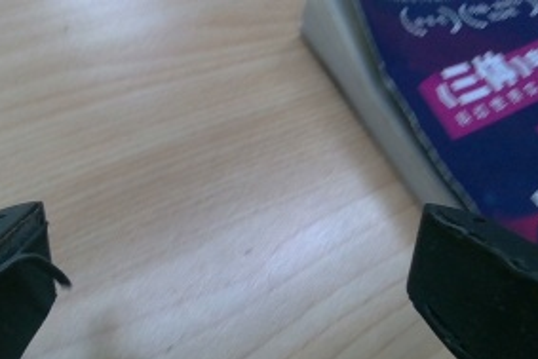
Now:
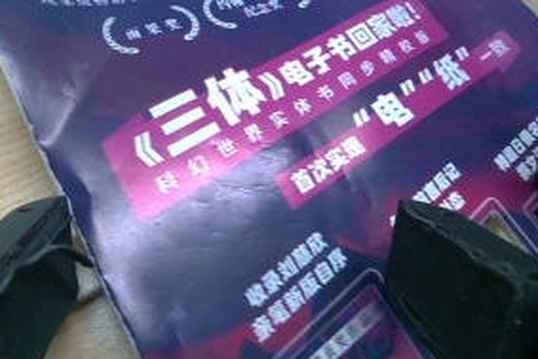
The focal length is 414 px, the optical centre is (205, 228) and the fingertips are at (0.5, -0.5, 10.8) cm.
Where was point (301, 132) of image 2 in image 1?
out of view
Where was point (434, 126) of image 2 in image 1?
out of view
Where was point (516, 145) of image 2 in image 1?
out of view
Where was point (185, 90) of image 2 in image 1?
[462, 63]
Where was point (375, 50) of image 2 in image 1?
out of view
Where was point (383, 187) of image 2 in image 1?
out of view
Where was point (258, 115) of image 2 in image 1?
[515, 85]
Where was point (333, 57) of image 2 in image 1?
out of view
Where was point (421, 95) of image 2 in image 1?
out of view
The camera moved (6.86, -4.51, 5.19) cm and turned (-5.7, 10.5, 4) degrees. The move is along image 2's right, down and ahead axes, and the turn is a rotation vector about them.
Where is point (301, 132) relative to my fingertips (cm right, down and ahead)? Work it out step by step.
In image 1: out of view, so can't triangulate
Estimated depth ≈ 11.7 cm
Right of the camera = (x − centre x) × depth / focal length = (301 − 205) × 11.7 / 414 = 2.7 cm
Down from the camera = (y − centre y) × depth / focal length = (132 − 228) × 11.7 / 414 = -2.7 cm
From the fingertips = (right, down, depth) − fingertips = (2.7, -2.7, 11.7) − (0.5, -0.5, 10.8) = (2.2, -2.2, 0.9) cm
Is that point where the fingertips would close? no
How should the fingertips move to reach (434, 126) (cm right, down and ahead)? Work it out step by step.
In image 1: out of view, so can't triangulate
Estimated depth ≈ 12.6 cm
Right of the camera = (x − centre x) × depth / focal length = (434 − 205) × 12.6 / 414 = 7.0 cm
Down from the camera = (y − centre y) × depth / focal length = (126 − 228) × 12.6 / 414 = -3.1 cm
From the fingertips = (right, down, depth) − fingertips = (7.0, -3.1, 12.6) − (0.5, -0.5, 10.8) = (6.5, -2.6, 1.8) cm
Is that point where the fingertips would close? no
